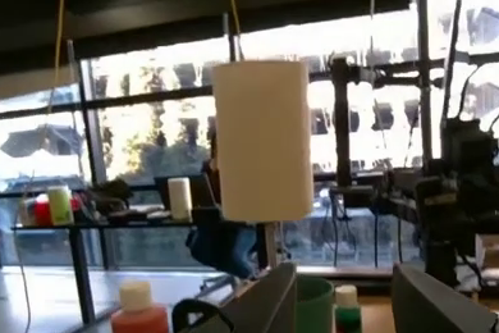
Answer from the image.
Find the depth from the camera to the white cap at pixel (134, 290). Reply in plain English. The camera depth at the white cap at pixel (134, 290) is 37.8 cm.
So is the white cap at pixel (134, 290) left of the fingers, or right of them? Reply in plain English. The side of the gripper that the white cap at pixel (134, 290) is on is the left.
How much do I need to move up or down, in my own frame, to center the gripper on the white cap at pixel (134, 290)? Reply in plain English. In the gripper's frame, the white cap at pixel (134, 290) sits relative to its pointing line, up or down, at 14.3 cm down.
